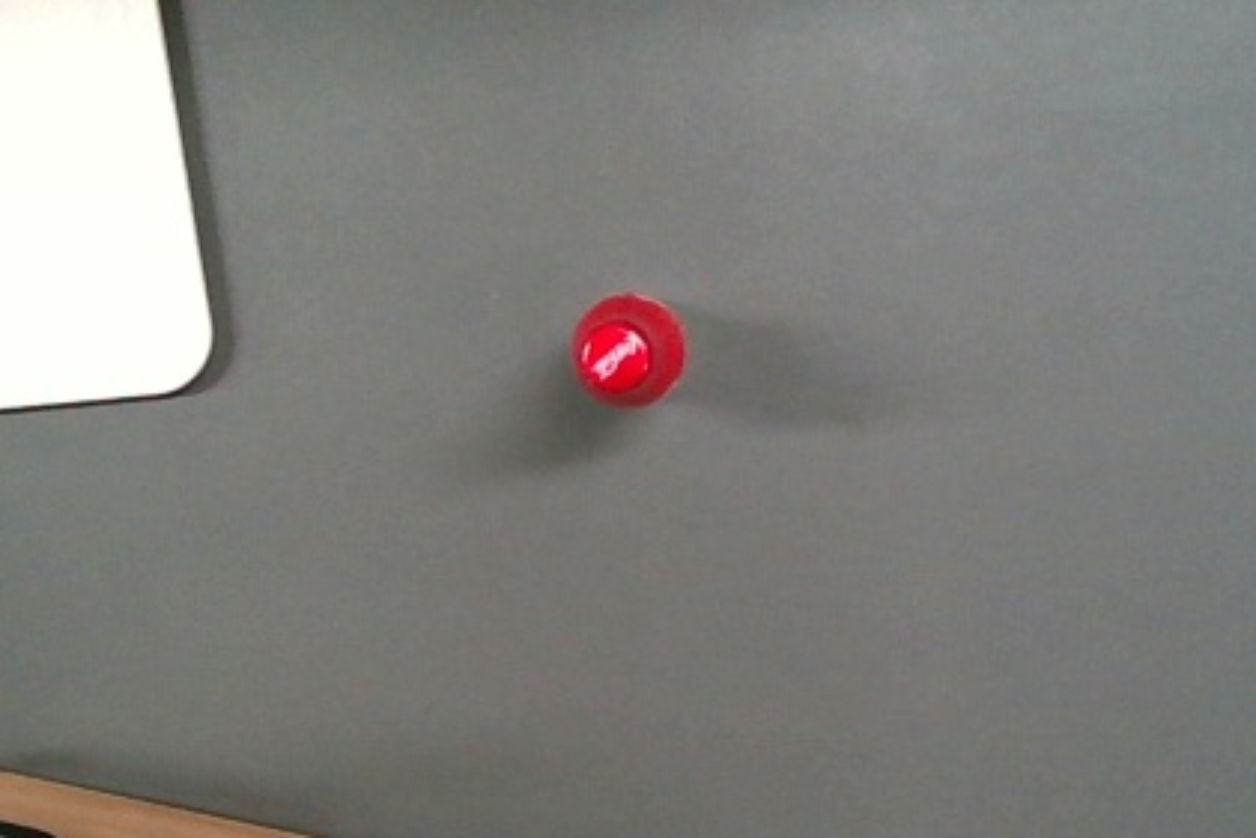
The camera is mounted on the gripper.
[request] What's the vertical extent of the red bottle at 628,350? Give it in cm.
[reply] 17.2
